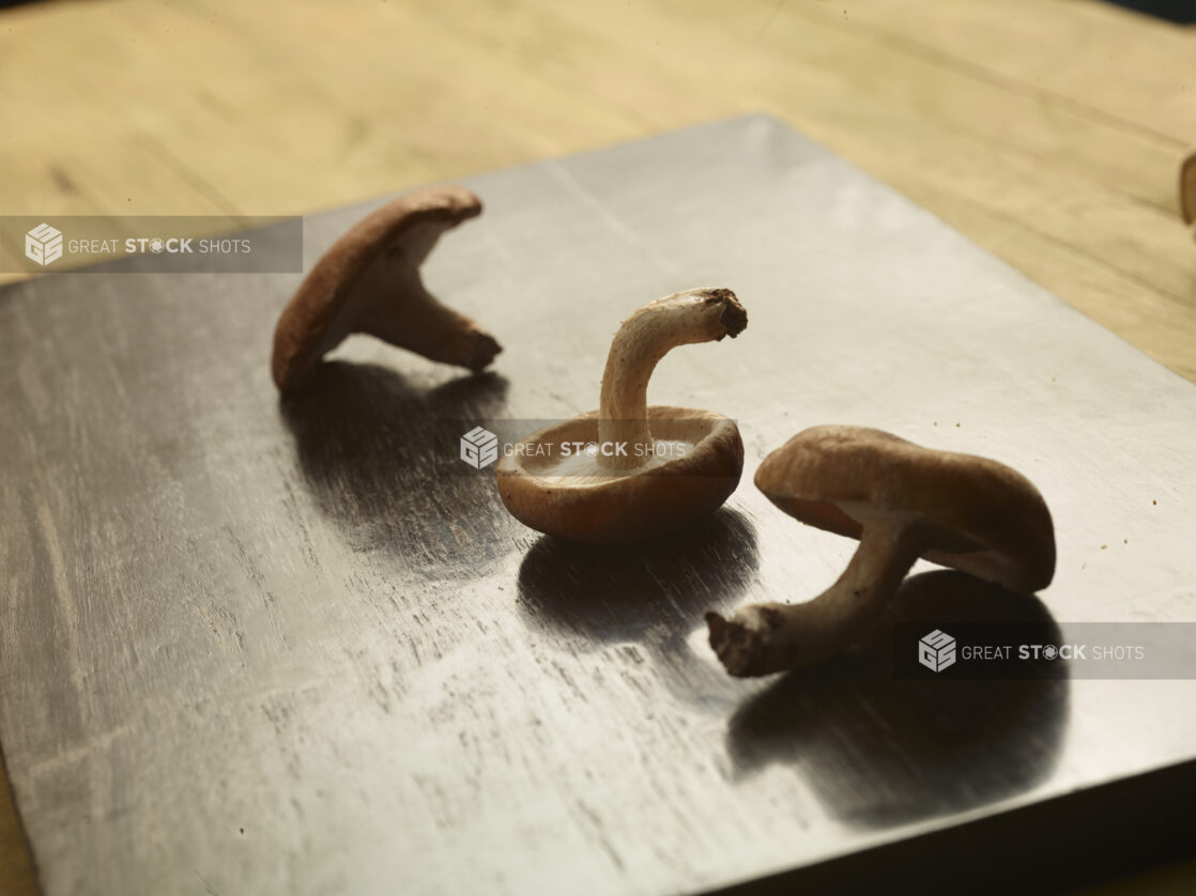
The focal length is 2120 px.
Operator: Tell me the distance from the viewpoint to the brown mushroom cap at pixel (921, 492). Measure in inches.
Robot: 14.5 inches
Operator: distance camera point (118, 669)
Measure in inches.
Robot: 16.2 inches
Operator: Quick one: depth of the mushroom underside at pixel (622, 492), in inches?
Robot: 16.3 inches
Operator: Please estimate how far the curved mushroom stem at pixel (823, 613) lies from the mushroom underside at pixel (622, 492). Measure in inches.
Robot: 2.0 inches
